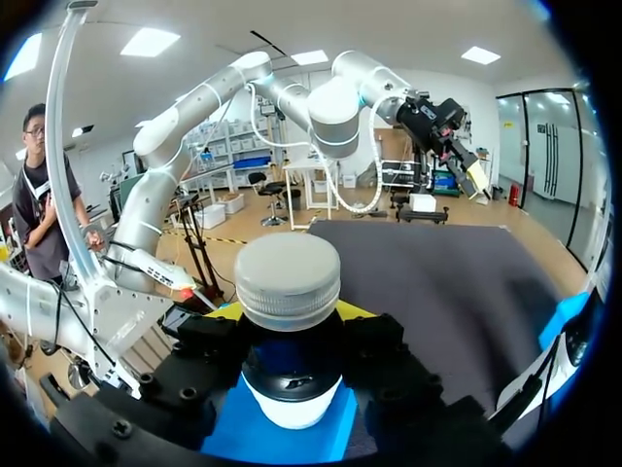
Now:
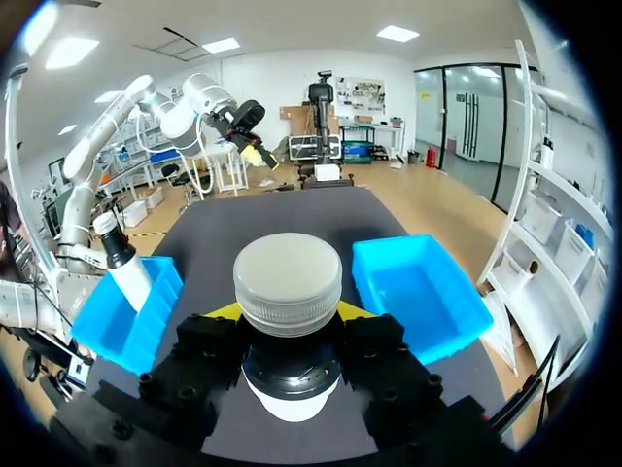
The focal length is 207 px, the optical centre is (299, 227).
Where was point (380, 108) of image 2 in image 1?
[467, 137]
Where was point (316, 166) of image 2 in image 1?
[412, 195]
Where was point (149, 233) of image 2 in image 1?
[225, 239]
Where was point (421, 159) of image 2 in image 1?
[504, 195]
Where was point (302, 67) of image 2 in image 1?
hidden
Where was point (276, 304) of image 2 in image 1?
moved
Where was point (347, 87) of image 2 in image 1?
hidden
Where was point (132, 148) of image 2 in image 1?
[215, 151]
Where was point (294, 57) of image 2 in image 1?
hidden
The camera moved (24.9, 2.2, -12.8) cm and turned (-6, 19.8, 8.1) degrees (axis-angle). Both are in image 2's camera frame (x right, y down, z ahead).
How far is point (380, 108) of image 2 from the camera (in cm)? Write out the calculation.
Same point in image 1: (467, 137)
Lens distortion: too large to triangulate
Depth ~ 386.6 cm
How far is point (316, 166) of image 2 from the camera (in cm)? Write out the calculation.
Same point in image 1: (412, 195)
Lens distortion: too large to triangulate
Depth ~ 260.0 cm
